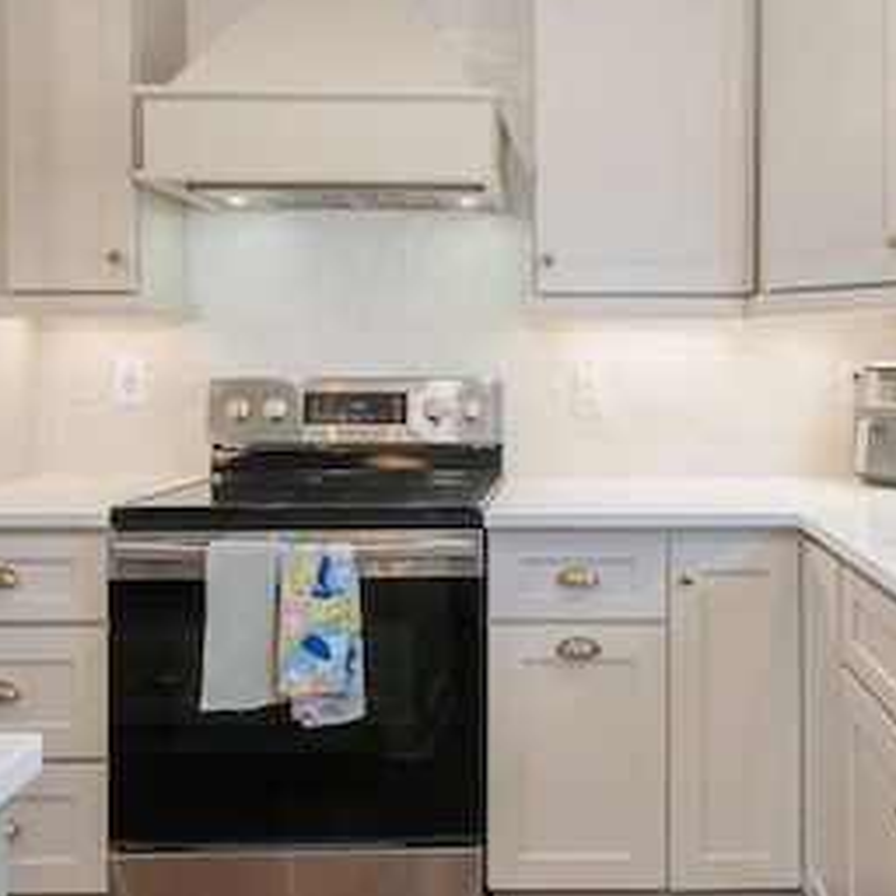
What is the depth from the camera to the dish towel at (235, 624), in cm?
205.1
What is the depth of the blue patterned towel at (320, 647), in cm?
204.5
